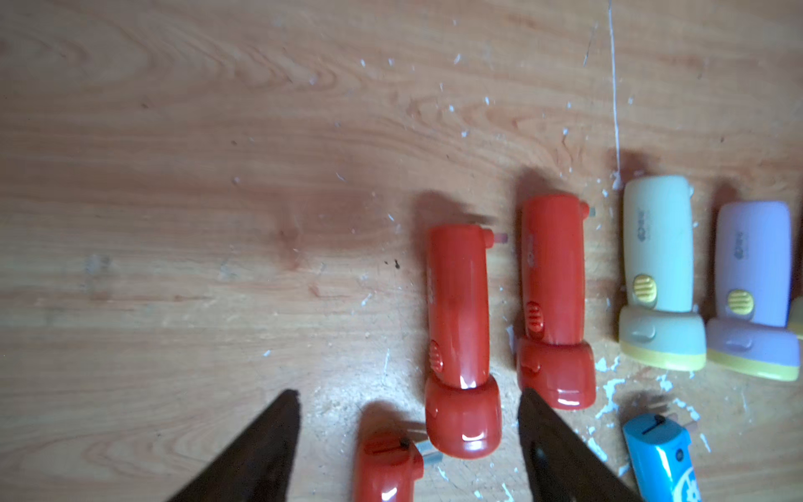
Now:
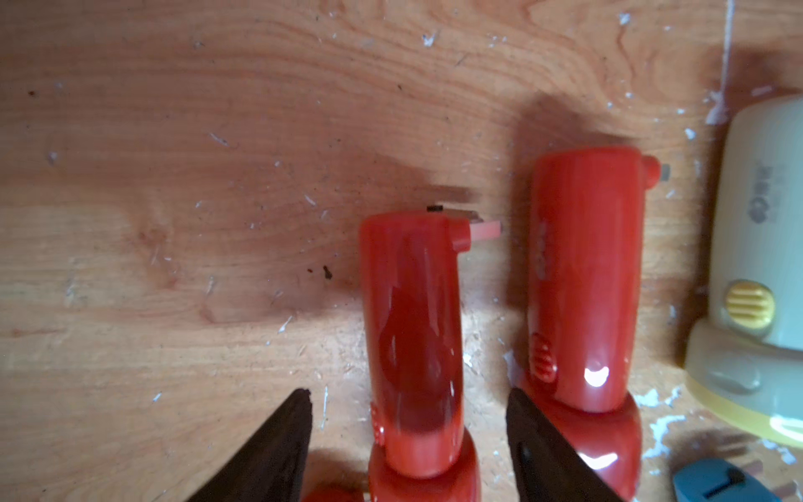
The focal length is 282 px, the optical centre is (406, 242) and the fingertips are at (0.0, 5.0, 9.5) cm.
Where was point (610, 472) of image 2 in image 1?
[575, 384]
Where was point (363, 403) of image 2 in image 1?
[413, 362]
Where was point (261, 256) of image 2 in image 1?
[356, 251]
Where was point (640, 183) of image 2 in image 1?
[580, 216]
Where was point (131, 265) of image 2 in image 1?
[270, 253]
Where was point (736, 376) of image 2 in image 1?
[643, 331]
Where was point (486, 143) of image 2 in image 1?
[494, 190]
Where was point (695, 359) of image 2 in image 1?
[622, 328]
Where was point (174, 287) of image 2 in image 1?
[296, 269]
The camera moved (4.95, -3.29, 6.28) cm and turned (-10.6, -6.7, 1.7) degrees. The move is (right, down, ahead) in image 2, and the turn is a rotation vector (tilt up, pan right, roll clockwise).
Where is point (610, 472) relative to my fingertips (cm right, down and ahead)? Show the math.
Same point in image 1: (575, 384)
Lens distortion: small
Without the rotation = (575, 384) rotated by (10.6, 6.7, -1.7) degrees = (612, 326)
Parallax in y = 326 - 472 = -146 px
Pixels from centre = 326 - 242 = 84 px
Depth = (focal length × move down - pixels from centre × move ahead) / parallax = (282 × (-3.29) - 84 × 6.28) / (-146) = (-927.78 - 527.52) / (-146) = -1455.3 / (-146) = 10.0 cm
Right of the camera ≈ 7.3 cm
Down from the camera ≈ 7.7 cm
From the fingertips = (right, down, depth) - fingertips = (7.3, 7.7, 10.0) - (0.0, 5.0, 9.5) = (7.3, 2.7, 0.5) cm
Between the fingers? no
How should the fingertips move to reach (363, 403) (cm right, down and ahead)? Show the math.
Same point in image 1: (413, 362)
Lens distortion: small
Without the rotation = (413, 362) rotated by (10.6, 6.7, -1.7) degrees = (448, 304)
Parallax in y = 304 - 403 = -99 px
Pixels from centre = 304 - 242 = 62 px
Depth = (focal length × move down - pixels from centre × move ahead) / parallax = (282 × (-3.29) - 62 × 6.28) / (-99) = (-927.78 - 389.36) / (-99) = -1317.14 / (-99) = 13.3 cm
Right of the camera ≈ -2.0 cm
Down from the camera ≈ 7.1 cm
From the fingertips = (right, down, depth) - fingertips = (-2.0, 7.1, 13.3) - (0.0, 5.0, 9.5) = (-2.0, 2.1, 3.8) cm
Between the fingers? no
